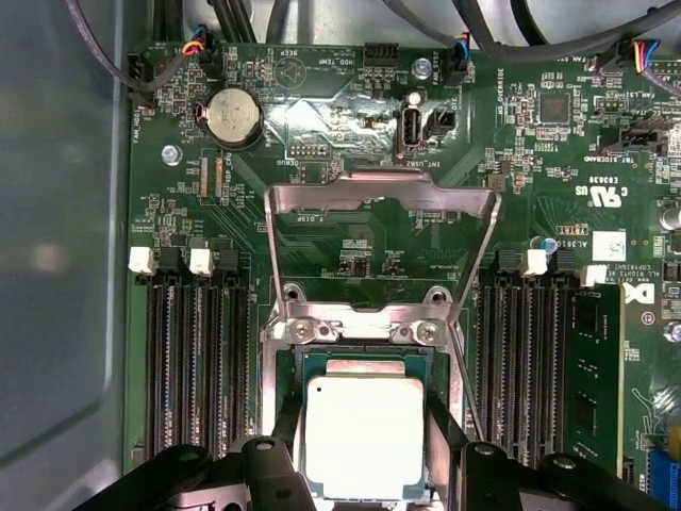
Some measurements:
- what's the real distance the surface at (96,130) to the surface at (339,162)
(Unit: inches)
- 3.3 inches
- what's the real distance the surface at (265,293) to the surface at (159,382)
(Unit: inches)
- 2.0 inches
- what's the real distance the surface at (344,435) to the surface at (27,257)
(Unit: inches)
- 4.4 inches
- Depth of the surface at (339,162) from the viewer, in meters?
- 0.161 meters
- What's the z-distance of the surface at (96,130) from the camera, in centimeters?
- 14.1 centimeters
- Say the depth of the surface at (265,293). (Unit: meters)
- 0.160 meters
